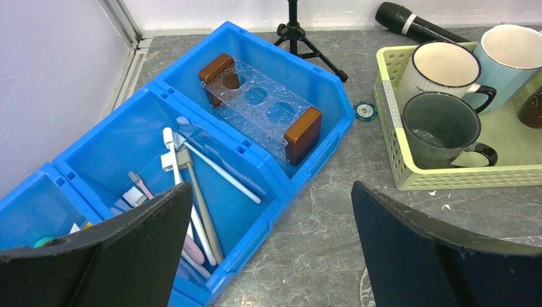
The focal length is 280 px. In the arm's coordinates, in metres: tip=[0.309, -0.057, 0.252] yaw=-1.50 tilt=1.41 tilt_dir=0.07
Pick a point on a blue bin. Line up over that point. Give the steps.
Blue bin: pixel (44, 206)
Spot straight below the gripper: (284, 263)
Offset right in the image ≈ -0.288 m
Offset up in the image ≈ 0.057 m
Image right, in the arm's axes = (cos(yaw), sin(yaw)) = (cos(-1.50), sin(-1.50)) = (0.071, -0.997)
Image up, in the arm's axes = (-sin(yaw), cos(yaw)) = (0.997, 0.071)
Move = offset right * image right + offset up * image up = -0.288 * (0.071, -0.997) + 0.057 * (0.997, 0.071) = (0.036, 0.291) m
Goal = tip + move = (0.309, -0.057) + (0.036, 0.291) = (0.345, 0.234) m
Length of the move = sqrt(0.036^2 + 0.291^2) = 0.293 m
Already lined up (within 0.02 m)? 0.293 >= 0.02, so no
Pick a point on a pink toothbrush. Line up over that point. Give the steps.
Pink toothbrush: pixel (134, 176)
Spot straight below the gripper: (284, 263)
Offset right in the image ≈ -0.219 m
Offset up in the image ≈ 0.123 m
Image right, in the arm's axes = (cos(yaw), sin(yaw)) = (cos(-1.50), sin(-1.50)) = (0.071, -0.997)
Image up, in the arm's axes = (-sin(yaw), cos(yaw)) = (0.997, 0.071)
Move = offset right * image right + offset up * image up = -0.219 * (0.071, -0.997) + 0.123 * (0.997, 0.071) = (0.107, 0.227) m
Goal = tip + move = (0.309, -0.057) + (0.107, 0.227) = (0.416, 0.170) m
Length of the move = sqrt(0.107^2 + 0.227^2) = 0.251 m
Already lined up (within 0.02 m)? 0.251 >= 0.02, so no
